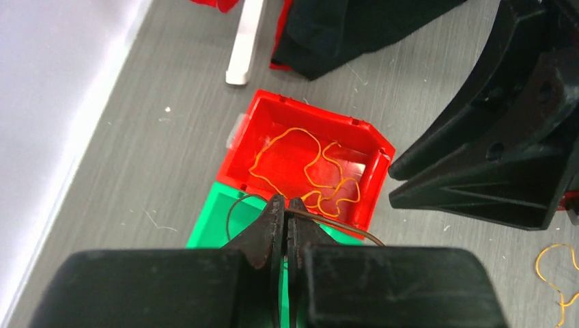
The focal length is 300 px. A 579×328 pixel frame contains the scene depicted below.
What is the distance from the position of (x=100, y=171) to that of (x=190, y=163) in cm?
14.2

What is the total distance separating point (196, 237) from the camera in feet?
1.052

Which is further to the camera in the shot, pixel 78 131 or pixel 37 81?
pixel 78 131

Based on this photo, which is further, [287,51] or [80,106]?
[80,106]

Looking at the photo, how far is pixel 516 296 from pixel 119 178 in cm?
54.2

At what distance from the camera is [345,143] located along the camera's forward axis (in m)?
0.387

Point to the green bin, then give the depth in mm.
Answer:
[207, 219], 326 mm

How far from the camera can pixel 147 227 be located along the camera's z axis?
41.2 centimetres

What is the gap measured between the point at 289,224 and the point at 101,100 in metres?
0.484

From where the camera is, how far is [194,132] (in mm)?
435

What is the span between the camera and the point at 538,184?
14.3 cm

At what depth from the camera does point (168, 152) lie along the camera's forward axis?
43.3cm

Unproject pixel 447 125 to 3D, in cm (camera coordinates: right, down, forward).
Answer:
(9.0, -2.3, 16.6)

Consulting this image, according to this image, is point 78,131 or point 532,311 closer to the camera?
point 532,311

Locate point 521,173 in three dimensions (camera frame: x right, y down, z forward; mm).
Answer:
(114, 4, 143)

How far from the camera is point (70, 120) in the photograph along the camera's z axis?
440mm

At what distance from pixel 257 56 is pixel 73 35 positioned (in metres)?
0.261

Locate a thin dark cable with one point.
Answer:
[343, 226]

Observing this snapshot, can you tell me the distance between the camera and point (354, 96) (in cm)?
41.9
